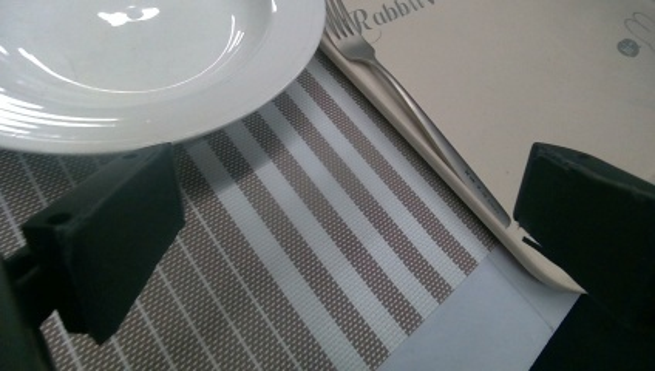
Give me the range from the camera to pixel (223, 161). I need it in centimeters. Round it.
17 cm

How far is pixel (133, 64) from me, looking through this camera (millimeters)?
182 mm

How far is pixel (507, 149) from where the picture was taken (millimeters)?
215 mm

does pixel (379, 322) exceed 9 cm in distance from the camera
yes

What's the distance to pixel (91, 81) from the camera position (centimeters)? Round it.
17 cm

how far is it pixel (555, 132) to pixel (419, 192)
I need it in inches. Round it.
5 in

